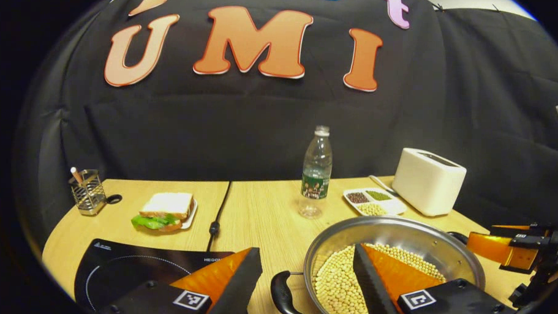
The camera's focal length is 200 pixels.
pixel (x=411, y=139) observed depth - 0.637 m
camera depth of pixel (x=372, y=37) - 0.583 m
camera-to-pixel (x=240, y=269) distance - 0.103 m
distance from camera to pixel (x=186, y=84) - 0.559 m
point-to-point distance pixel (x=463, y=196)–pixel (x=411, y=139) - 0.477 m
